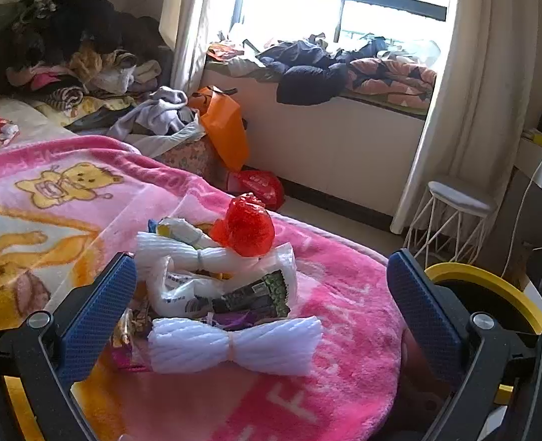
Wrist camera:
**Question:** How far from the camera would you say the point at (68, 290) is in feet? Number only.
**Answer:** 0.9

**Question:** Say which is nearer to the lens: the point at (435, 137) or the point at (271, 96).
**Answer:** point at (435, 137)

**Question:** What depth does the camera see the point at (451, 64) at in feet? Number only.
**Answer:** 3.3

**Question:** Is the point at (437, 148) at a shallower depth than the point at (368, 158)? Yes or no?
**Answer:** Yes.

**Question:** How far away from the viewer does the point at (157, 41) sit in feet? Number only.
**Answer:** 5.3

**Question:** Please compute the straight-line distance between the point at (451, 64) and the point at (368, 158). I need it in feet. Number only.
**Answer:** 2.2

